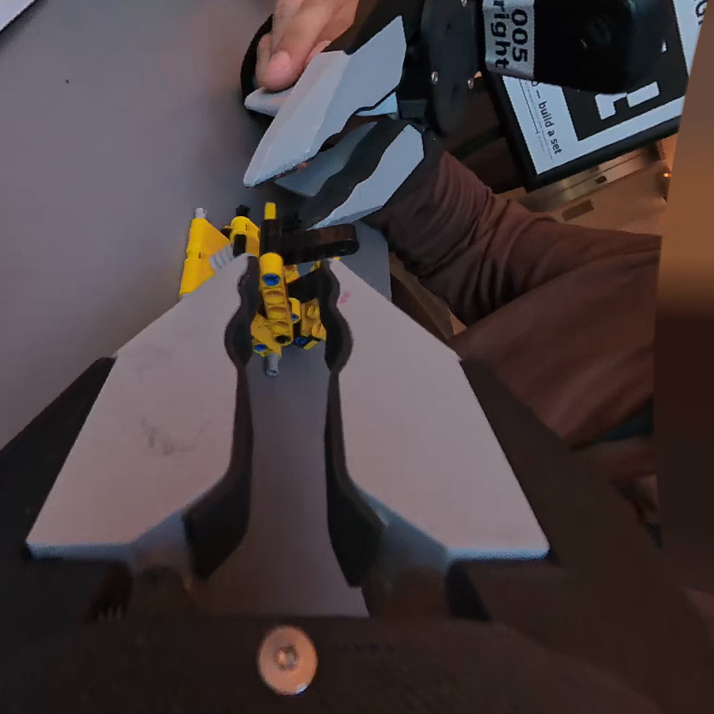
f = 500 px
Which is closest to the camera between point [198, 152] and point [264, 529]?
point [264, 529]
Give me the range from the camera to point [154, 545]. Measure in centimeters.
6.4 cm
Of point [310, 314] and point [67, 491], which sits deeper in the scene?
point [310, 314]
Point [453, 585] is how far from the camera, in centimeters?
6.8 cm
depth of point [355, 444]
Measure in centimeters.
8.0 cm
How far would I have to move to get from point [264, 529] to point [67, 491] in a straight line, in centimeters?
11.7 cm
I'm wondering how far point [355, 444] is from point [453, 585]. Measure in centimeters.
2.3 cm
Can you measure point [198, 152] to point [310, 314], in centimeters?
10.8 cm
